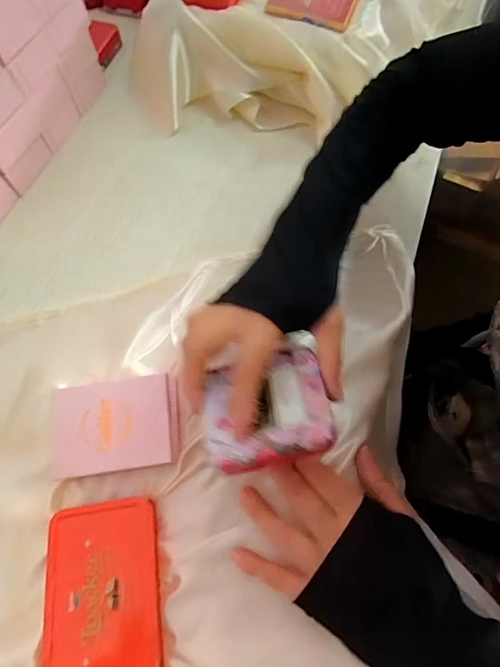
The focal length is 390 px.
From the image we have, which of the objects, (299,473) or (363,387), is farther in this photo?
(363,387)

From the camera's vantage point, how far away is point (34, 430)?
31.5 cm

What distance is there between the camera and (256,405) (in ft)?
0.841

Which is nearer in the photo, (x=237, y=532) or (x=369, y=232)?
(x=237, y=532)

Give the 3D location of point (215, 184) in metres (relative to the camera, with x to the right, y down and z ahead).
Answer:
(-0.039, -0.172, 0.450)

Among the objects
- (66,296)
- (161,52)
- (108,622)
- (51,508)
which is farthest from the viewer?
(161,52)

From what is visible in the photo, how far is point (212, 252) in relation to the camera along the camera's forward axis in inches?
16.13

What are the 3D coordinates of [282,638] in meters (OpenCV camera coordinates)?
(0.022, 0.202, 0.268)

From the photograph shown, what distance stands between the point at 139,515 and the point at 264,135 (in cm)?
42.5

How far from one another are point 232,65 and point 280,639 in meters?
0.540

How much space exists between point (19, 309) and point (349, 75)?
41.3 cm

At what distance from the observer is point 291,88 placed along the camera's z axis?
45.7 cm

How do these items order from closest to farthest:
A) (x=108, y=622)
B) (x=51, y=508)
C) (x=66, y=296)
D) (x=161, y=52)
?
(x=108, y=622) → (x=51, y=508) → (x=66, y=296) → (x=161, y=52)

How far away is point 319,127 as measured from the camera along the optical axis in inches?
17.83

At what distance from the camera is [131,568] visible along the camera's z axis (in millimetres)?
272

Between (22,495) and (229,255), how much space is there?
270 mm

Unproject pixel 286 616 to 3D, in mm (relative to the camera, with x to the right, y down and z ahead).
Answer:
(25, 191, 273)

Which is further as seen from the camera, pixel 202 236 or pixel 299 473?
pixel 202 236

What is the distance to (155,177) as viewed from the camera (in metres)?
0.456

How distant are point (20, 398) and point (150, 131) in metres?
0.339

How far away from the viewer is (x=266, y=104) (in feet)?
1.523

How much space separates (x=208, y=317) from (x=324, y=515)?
157 mm

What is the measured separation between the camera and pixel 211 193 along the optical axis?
0.445 m
